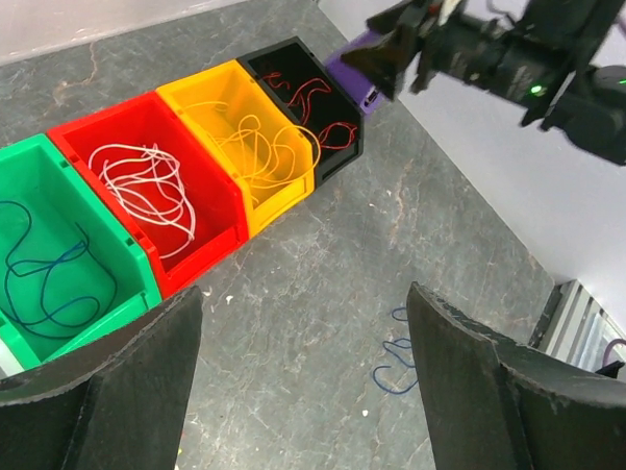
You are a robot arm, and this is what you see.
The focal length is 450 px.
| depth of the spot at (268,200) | 511mm |
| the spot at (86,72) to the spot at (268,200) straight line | 265mm |
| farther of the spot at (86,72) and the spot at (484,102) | the spot at (484,102) |
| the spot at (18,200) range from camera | 418mm |
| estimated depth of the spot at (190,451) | 411mm |
